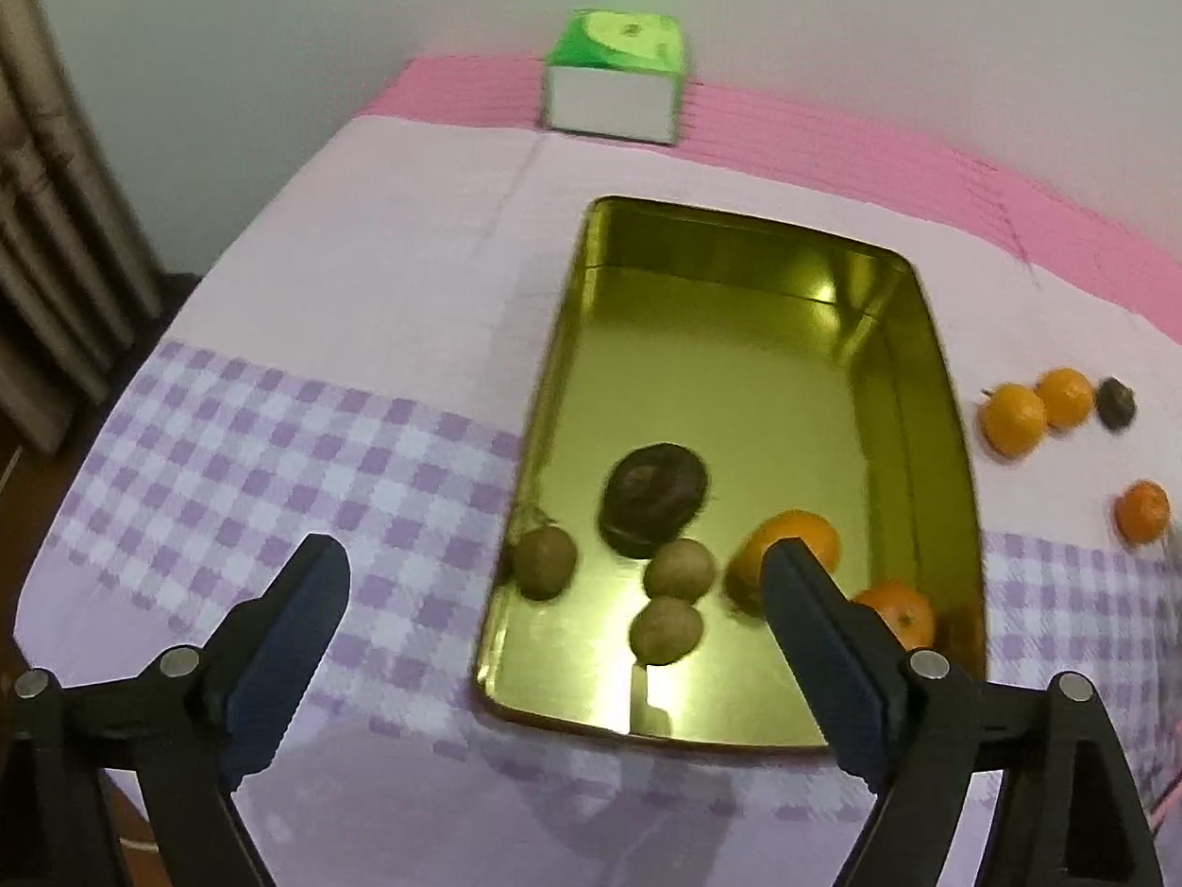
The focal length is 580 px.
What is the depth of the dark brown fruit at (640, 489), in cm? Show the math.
True size ≈ 3.5 cm
Opposite edges: (614, 467), (685, 527)
Size in pixels = √((685 - 614)² + (527 - 467)²) = 93 px
Depth = focal length · true size / size in pixels = 580 · 3.5 / 93 = 21.8 cm
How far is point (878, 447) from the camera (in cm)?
24.6
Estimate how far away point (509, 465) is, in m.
0.24
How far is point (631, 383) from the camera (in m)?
0.27
